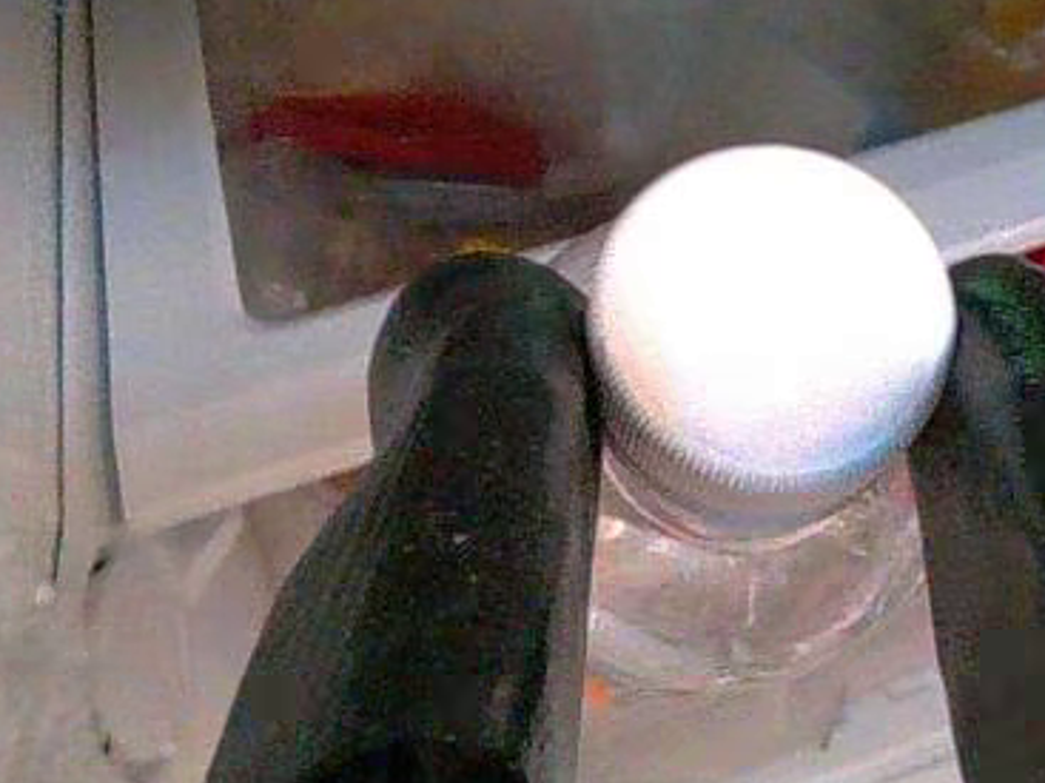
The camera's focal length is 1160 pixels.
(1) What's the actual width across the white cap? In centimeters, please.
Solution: 2.8 cm
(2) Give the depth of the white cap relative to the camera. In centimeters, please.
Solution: 8.9 cm
